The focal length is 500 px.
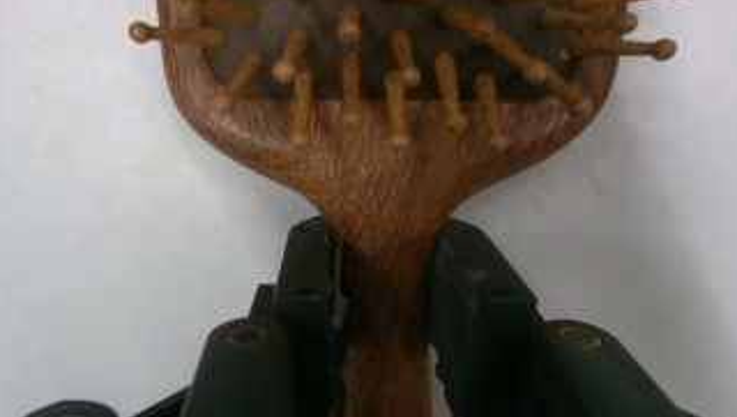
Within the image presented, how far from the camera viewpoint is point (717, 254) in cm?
11.2

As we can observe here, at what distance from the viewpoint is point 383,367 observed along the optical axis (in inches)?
3.28

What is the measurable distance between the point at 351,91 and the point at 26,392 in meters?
0.100

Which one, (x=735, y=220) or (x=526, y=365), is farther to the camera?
(x=735, y=220)

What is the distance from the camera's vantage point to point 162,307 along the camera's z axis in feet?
0.345

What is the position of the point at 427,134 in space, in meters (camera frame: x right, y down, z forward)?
(0.009, -0.011, 0.079)

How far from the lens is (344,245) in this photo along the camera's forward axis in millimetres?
82

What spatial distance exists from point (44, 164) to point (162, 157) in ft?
0.082

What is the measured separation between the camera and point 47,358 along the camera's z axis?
4.13 inches

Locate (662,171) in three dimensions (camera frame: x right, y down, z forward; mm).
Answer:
(61, -8, 109)

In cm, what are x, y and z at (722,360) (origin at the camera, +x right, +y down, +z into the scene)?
(7.8, 3.4, 11.4)

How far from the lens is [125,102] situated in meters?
0.100

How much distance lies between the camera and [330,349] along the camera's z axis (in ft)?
0.227

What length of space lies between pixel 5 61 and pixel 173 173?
0.040m

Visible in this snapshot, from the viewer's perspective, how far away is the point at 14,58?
9.8cm

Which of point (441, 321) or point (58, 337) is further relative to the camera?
point (58, 337)

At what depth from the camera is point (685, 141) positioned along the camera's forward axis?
0.356ft

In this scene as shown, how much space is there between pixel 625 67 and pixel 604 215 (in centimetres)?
3.0

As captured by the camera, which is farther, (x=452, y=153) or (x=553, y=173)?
(x=553, y=173)

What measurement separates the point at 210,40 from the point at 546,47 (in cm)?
4.9

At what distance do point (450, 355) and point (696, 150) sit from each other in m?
0.072
